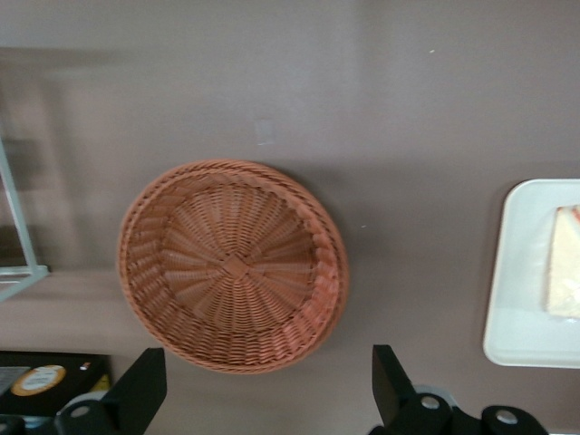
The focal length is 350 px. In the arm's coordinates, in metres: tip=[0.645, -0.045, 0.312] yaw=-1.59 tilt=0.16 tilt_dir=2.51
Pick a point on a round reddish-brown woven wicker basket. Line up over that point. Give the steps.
Round reddish-brown woven wicker basket: at (234, 267)
Going straight down, the gripper lands at: (301, 202)
Error right in the picture ≈ -0.095 m
Error up in the picture ≈ -0.105 m
Picture right, in the arm's axes = (cos(yaw), sin(yaw)) = (cos(-1.59), sin(-1.59)) = (-0.019, -1.000)
Picture up, in the arm's axes = (-sin(yaw), cos(yaw)) = (1.000, -0.019)
Move = error right * picture right + error up * picture up = -0.095 * (-0.019, -1.000) + (-0.105) * (1.000, -0.019) = (-0.103, 0.097) m
New position = tip + move = (0.645, -0.045) + (-0.103, 0.097) = (0.542, 0.052) m
Length of the move = sqrt((-0.103)^2 + 0.097^2) = 0.141 m
Lined up before the move (within 0.02 m)? 0.141 >= 0.02, so no
